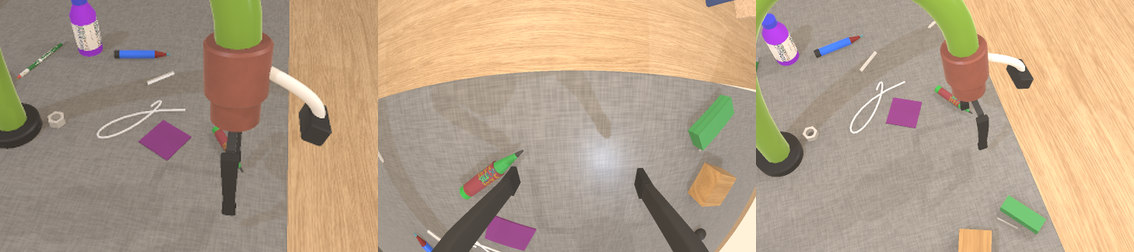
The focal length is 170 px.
Ignoring sideways offset, the ball at (700, 233) is ahead of the fingertips along the approach axis by five centimetres.
Only counting the approach direction, the block at (711, 122) is forward of the fingertip plane by five centimetres.
Distance from the claw tips to the tile at (509, 233) is estimated at fifteen centimetres.
The end effector points straight at the ball at (700, 233) after shifting twenty-six centimetres right and twenty-three centimetres down.
